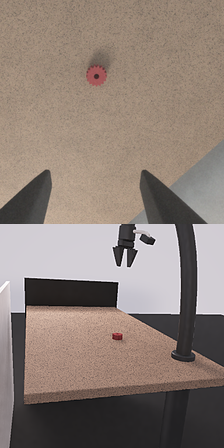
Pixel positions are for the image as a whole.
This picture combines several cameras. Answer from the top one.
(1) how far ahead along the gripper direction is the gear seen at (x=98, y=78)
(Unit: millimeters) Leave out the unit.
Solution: 301
